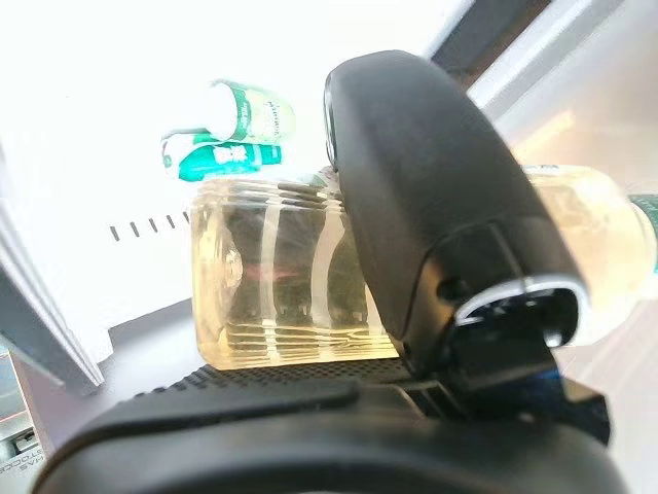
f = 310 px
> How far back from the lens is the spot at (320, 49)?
~15.6 in.
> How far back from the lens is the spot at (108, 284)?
~18.8 in.
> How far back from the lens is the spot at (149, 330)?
~21.6 in.
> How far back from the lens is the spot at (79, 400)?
~18.4 in.
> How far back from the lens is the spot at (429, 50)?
~12.9 in.
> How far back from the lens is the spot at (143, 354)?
~20.8 in.
